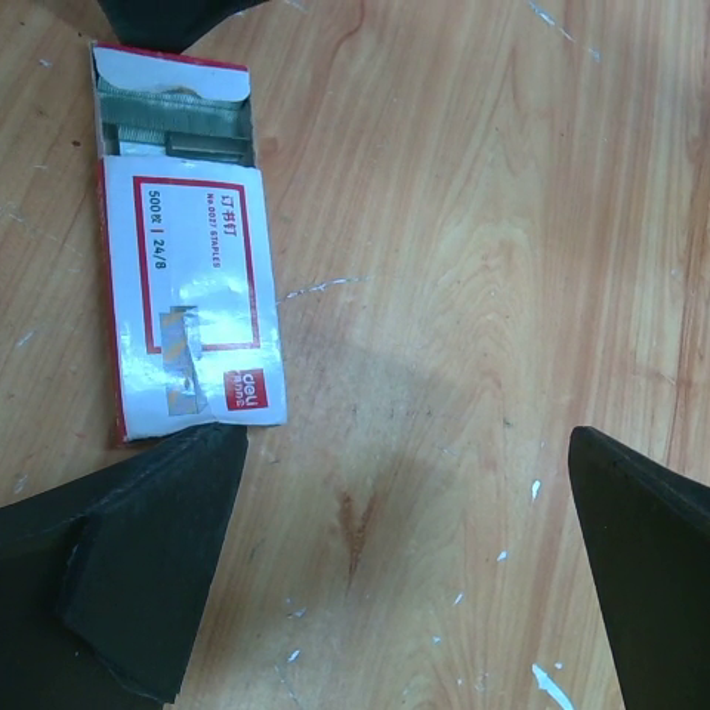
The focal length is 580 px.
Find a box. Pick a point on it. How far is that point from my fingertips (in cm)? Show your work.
Where the fingertips would meet: at (399, 432), depth ≈ 14.9 cm
Box: at (184, 228), depth ≈ 14.0 cm
Forward = object depth - fingertip depth = 14.0 - 14.9 = -0.9 cm
Right of the fingertips ≈ -5.2 cm
Down from the fingertips ≈ -5.1 cm
Distance = √(forward² + right² + down²) = √((-0.9)² + (-5.2)² + (-5.1)²) = 7.3 cm
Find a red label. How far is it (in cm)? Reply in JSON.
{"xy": [243, 383], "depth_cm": 14.3}
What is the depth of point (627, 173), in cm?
25.2
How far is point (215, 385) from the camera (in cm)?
13.9
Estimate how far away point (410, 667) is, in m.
0.170
